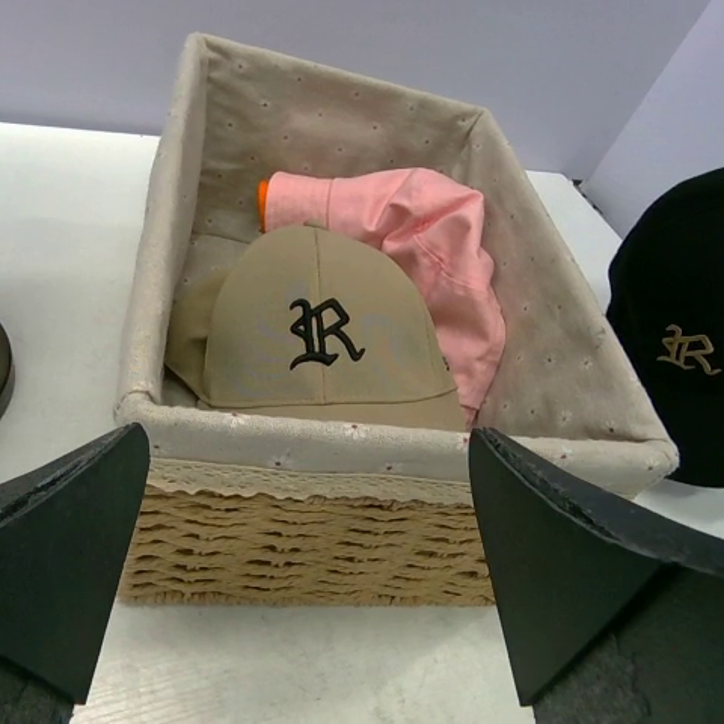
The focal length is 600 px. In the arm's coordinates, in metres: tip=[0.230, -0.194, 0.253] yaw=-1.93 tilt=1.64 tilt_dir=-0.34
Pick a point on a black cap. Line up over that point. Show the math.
Black cap: at (714, 270)
Spot straight below the gripper: (189, 693)
Error right in the picture ≈ 0.304 m
Error up in the picture ≈ 0.252 m
Picture right, in the arm's axes = (cos(yaw), sin(yaw)) = (cos(-1.93), sin(-1.93)) = (-0.352, -0.936)
Picture up, in the arm's axes = (-sin(yaw), cos(yaw)) = (0.936, -0.352)
Move = error right * picture right + error up * picture up = 0.304 * (-0.352, -0.936) + 0.252 * (0.936, -0.352) = (0.129, -0.373) m
Target = tip + move = (0.230, -0.194) + (0.129, -0.373) = (0.359, -0.567) m
Length of the move = sqrt(0.129^2 + (-0.373)^2) = 0.395 m
Lined up to begin with (within 0.02 m)? 0.395 >= 0.02, so no
